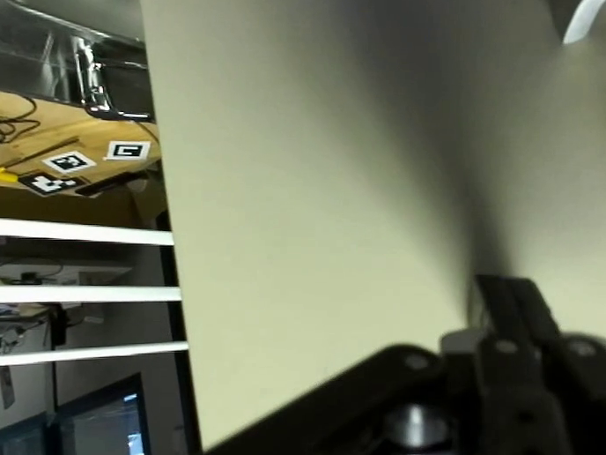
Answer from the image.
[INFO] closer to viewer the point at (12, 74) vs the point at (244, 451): The point at (244, 451).
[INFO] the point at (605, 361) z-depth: 116 millimetres.
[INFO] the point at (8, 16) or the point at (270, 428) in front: The point at (270, 428).
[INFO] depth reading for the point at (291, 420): 102 millimetres.
